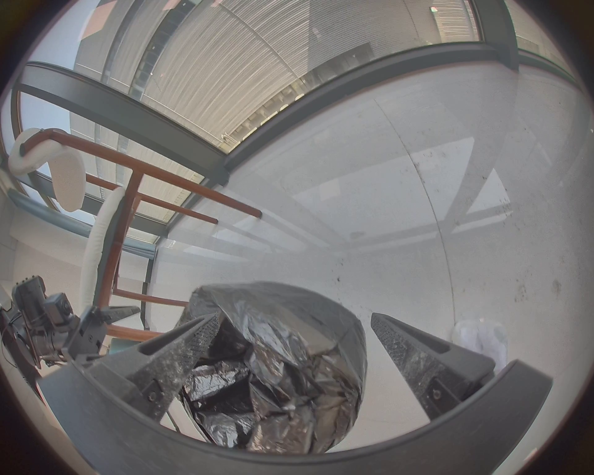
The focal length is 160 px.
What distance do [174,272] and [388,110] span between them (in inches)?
59.45

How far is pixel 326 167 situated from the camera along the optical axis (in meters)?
0.419

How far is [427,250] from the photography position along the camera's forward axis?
0.238m

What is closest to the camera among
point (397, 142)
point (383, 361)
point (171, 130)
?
point (383, 361)

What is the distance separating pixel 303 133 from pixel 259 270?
20.03 inches

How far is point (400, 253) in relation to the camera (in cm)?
26.7

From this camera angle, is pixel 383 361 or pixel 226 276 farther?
pixel 226 276

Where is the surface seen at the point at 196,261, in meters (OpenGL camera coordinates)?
(-0.538, -0.127, -0.785)

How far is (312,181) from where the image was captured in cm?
43.8

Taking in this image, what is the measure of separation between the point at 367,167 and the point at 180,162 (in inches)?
30.91

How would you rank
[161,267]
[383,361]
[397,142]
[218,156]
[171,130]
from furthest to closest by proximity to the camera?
[161,267] > [218,156] > [171,130] > [397,142] > [383,361]

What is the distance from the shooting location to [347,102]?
1.409 feet

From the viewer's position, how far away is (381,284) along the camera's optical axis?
0.274 meters

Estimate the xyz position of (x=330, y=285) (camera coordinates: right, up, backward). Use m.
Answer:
(0.079, -0.103, -0.333)

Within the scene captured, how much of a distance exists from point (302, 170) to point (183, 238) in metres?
1.080

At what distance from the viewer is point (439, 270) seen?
216 millimetres

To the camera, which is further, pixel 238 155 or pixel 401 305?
pixel 238 155

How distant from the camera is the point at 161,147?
0.512 m

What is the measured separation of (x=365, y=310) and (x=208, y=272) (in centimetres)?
65.1

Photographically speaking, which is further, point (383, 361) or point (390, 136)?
point (390, 136)

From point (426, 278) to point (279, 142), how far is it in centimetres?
67.1

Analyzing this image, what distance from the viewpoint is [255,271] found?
474 millimetres

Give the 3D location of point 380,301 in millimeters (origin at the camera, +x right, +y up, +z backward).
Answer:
(162, -119, -265)
